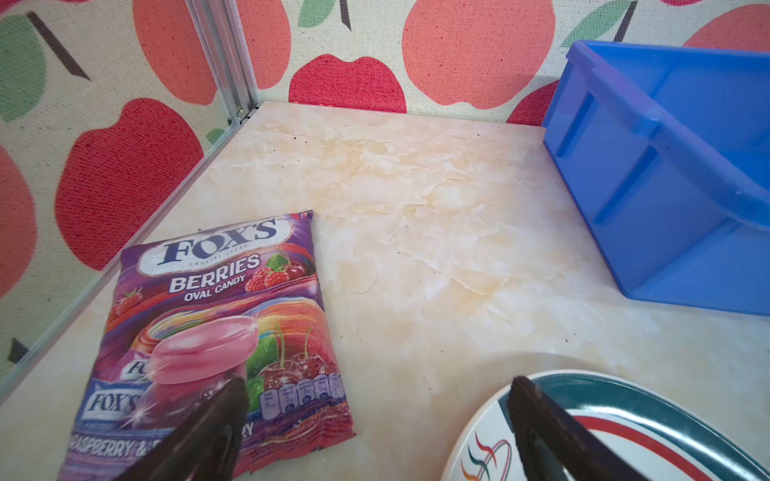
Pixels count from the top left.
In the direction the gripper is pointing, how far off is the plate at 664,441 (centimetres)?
1.5 centimetres in the pointing direction.
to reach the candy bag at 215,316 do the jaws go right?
No
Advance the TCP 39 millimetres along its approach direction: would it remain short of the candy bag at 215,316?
Yes
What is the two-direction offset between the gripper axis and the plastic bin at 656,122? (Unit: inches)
To line the gripper up with the plastic bin at 656,122 in its own frame, it should move 7.0 inches to the right and 2.8 inches up.
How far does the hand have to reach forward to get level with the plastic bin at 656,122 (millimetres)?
About 119 millimetres, forward only.
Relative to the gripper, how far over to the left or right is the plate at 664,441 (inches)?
Roughly 5.8 inches to the right for the plate at 664,441.
